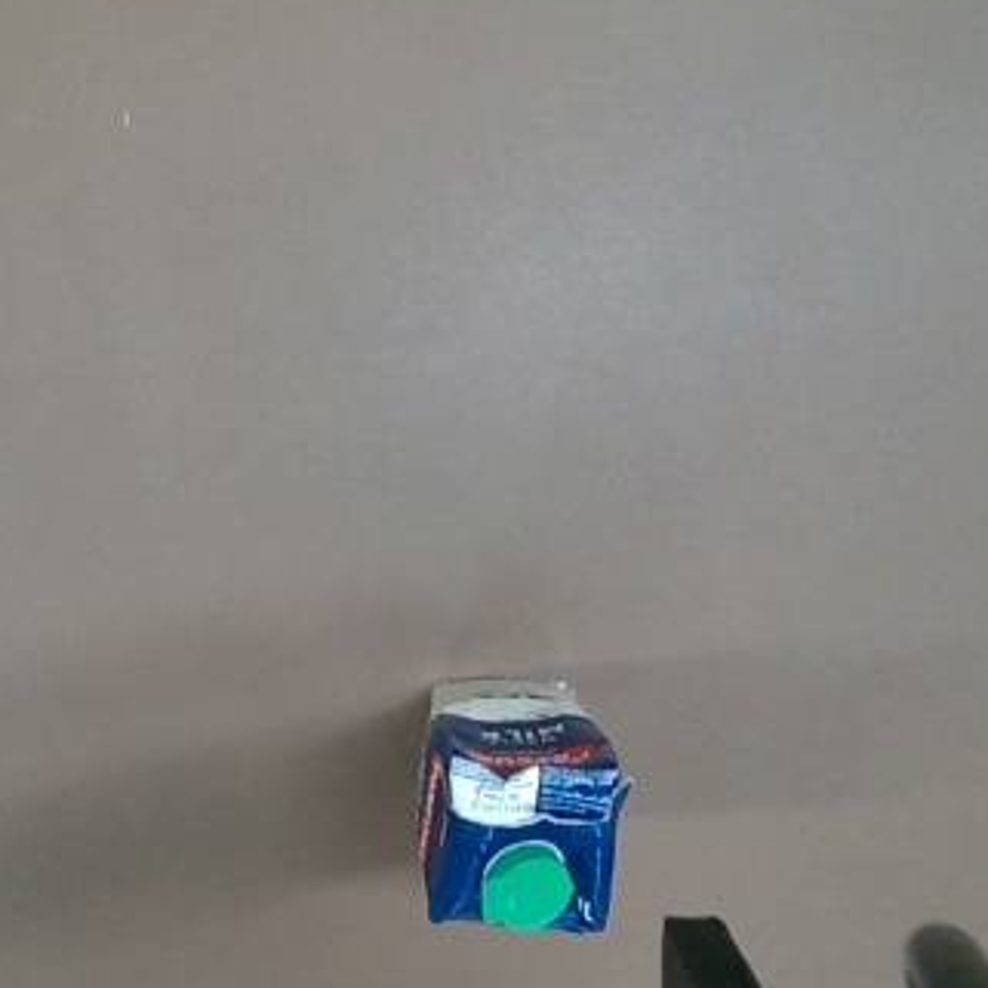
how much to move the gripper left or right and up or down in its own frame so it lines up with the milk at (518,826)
right 5.8 cm / down 8.1 cm
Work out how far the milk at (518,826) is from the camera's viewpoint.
41.7 cm
